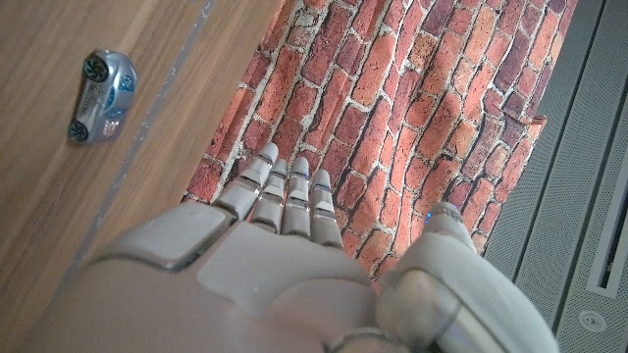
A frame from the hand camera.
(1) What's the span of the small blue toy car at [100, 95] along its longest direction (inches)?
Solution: 2.7 inches
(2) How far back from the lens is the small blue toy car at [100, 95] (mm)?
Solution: 163 millimeters
